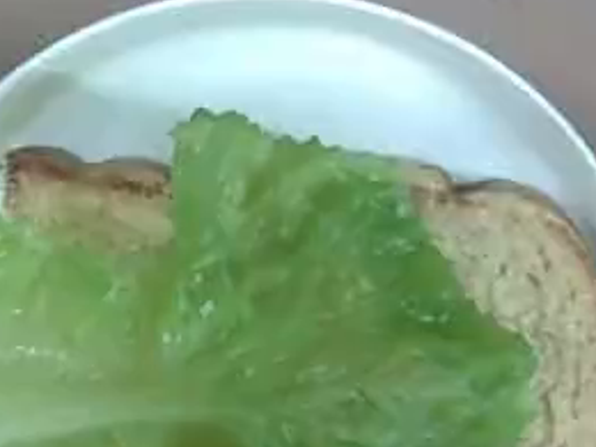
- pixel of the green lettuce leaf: (189, 358)
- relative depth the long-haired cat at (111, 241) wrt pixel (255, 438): no long-haired cat in view
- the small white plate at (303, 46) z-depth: 203 millimetres
